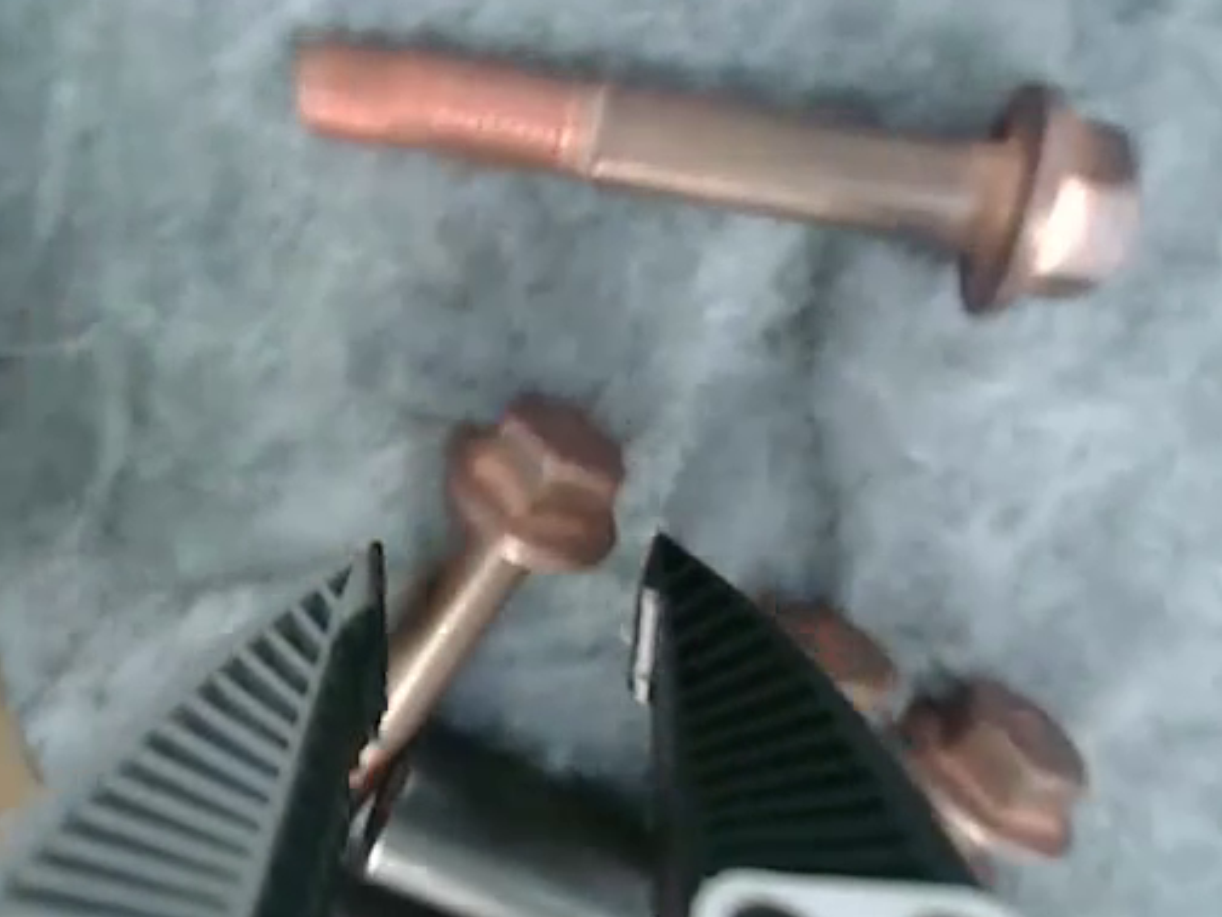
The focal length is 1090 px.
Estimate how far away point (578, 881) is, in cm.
13.8
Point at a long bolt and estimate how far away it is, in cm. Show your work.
Location: (699, 149)
Endpoints: (454, 157), (1138, 209)
Span in the image = sqrt((1138 - 454)^2 + (209 - 157)^2) = 686 px
True span: about 6.5 cm
Depth = focal length * true span / span in the image = 1090 * 6.5 / 686 = 10.3 cm
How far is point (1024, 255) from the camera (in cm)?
10.3
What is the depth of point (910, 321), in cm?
11.8
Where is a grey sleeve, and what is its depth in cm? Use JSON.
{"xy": [490, 852], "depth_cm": 13.6}
